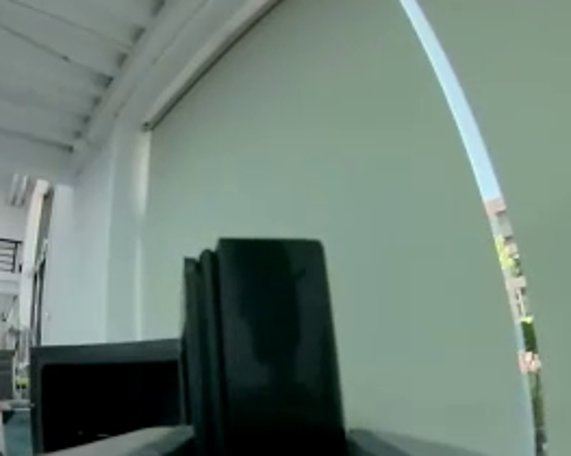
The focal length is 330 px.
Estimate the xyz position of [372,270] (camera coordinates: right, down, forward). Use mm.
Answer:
(239, 114, 879)

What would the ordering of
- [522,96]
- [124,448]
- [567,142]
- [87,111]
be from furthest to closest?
[87,111], [522,96], [567,142], [124,448]

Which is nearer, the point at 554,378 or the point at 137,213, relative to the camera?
the point at 554,378

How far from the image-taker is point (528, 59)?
67.9 centimetres

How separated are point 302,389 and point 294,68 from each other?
1.363 meters

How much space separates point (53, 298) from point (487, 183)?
3.477 m

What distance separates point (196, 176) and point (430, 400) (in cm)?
137.9

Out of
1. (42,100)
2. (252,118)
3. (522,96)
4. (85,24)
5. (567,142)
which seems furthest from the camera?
(42,100)

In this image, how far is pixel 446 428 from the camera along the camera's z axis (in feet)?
2.128

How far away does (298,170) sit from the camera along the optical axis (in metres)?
1.139

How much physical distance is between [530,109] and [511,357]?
1.869ft

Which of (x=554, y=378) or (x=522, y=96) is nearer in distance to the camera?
(x=554, y=378)

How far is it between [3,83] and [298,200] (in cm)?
236.4

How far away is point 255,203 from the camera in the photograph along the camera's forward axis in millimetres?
1261

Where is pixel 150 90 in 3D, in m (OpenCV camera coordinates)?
(-0.842, -0.890, 1.933)

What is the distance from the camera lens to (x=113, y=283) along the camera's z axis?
66.17 inches

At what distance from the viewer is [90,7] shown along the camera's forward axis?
155.9cm

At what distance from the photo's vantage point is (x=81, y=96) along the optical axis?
2174 millimetres

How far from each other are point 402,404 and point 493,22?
3.437 feet

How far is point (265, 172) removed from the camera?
1252 mm

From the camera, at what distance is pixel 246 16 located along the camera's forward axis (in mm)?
1524

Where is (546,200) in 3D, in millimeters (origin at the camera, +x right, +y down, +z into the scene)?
(566, -71, 614)

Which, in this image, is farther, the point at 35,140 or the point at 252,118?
the point at 35,140
